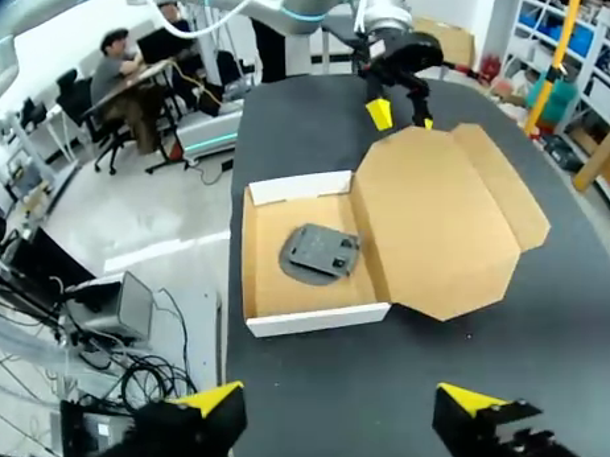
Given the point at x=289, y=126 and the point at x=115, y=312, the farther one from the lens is the point at x=115, y=312.
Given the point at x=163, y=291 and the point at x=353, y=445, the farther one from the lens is the point at x=163, y=291.
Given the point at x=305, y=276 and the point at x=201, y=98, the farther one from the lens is the point at x=201, y=98.
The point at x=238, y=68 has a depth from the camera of 1802 mm.
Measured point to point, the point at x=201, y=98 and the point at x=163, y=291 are 1215 mm apart.
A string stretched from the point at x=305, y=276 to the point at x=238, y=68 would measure 2029 mm.
